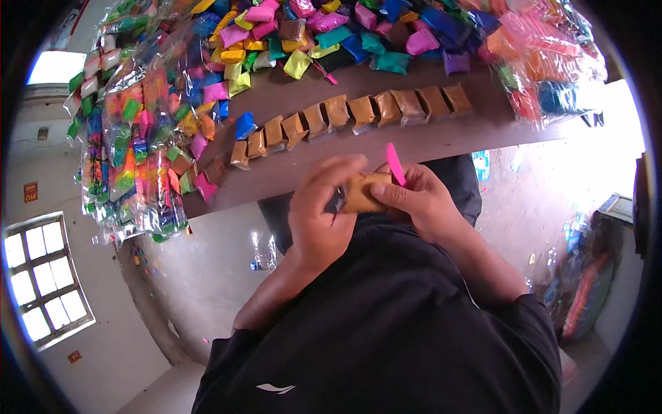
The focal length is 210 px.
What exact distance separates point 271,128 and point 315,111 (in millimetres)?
93

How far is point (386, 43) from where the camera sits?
289 millimetres

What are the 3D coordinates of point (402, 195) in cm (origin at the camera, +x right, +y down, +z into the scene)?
(7.8, -1.1, 20.9)

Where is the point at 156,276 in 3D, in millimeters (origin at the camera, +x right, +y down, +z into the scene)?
(-1851, 764, 1651)

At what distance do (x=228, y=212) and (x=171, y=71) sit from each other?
966 mm

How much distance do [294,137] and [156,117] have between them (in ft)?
1.143

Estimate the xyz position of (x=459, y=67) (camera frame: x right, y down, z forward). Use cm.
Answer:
(25.0, -26.1, 27.6)

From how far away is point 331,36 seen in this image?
0.298 m

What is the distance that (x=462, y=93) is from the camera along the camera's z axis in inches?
11.36

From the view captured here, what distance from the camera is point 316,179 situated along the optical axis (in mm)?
216

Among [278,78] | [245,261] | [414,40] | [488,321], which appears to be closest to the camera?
[488,321]

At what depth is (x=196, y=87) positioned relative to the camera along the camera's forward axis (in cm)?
37.9

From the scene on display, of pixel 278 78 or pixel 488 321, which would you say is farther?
pixel 278 78

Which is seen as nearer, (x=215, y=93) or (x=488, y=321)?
(x=488, y=321)

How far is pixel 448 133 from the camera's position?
1.076 feet

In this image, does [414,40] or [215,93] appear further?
[215,93]

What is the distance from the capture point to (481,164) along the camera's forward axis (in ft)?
2.758

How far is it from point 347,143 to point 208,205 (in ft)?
1.206

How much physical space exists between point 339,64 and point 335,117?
116 millimetres

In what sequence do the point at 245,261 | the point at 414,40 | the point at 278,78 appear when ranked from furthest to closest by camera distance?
the point at 245,261 → the point at 278,78 → the point at 414,40

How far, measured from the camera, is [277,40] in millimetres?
323

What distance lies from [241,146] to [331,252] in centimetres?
30.5

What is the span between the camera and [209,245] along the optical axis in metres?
1.329
